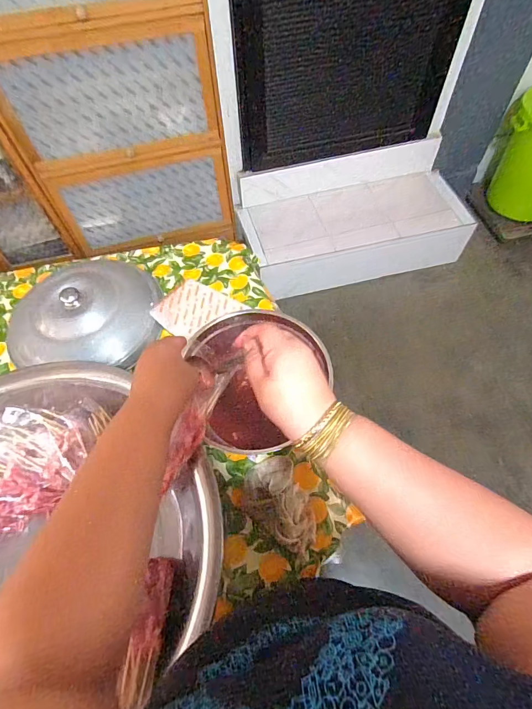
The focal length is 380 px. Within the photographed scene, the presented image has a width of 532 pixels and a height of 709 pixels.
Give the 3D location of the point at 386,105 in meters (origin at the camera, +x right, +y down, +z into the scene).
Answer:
(0.498, -1.026, 1.551)

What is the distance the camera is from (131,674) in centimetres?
48.8

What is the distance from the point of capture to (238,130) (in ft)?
4.80

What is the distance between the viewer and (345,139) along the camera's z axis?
5.342ft

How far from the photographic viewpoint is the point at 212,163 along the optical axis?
3.949ft

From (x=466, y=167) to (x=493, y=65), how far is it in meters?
0.41

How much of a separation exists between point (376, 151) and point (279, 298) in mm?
781

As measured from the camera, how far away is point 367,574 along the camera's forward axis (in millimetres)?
622

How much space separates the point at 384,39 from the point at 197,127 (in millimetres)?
863

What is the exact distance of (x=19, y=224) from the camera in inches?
48.21

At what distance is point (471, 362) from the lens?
156.5cm

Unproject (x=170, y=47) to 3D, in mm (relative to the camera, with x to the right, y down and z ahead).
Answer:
(-238, -767, 940)

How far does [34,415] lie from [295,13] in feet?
4.85

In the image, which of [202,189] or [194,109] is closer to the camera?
[194,109]

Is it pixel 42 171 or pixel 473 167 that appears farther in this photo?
pixel 473 167

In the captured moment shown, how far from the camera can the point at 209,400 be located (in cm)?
53.8

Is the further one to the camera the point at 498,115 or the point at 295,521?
the point at 498,115

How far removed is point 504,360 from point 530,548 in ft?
4.71

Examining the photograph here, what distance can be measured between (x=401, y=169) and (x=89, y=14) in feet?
4.37

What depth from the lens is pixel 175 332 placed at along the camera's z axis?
0.86 m

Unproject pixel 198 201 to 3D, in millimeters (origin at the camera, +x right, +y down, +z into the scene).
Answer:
(-231, -527, 1294)

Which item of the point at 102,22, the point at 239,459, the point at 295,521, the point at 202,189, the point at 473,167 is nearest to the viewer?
the point at 295,521

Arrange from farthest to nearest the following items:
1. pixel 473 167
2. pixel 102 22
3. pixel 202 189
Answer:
pixel 473 167, pixel 202 189, pixel 102 22
